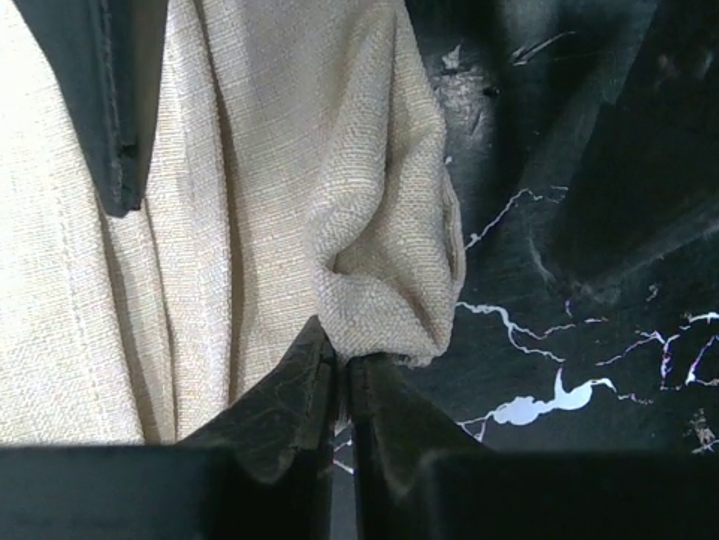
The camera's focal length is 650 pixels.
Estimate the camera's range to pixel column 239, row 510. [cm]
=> 3.9
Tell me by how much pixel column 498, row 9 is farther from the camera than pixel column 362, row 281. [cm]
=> 3.5
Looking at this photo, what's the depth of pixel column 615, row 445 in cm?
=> 18.8
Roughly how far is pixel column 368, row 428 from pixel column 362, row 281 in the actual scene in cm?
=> 4.2
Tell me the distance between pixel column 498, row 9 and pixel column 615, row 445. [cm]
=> 12.5
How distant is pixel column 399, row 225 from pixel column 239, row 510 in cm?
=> 10.2
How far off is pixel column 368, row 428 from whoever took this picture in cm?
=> 8.7
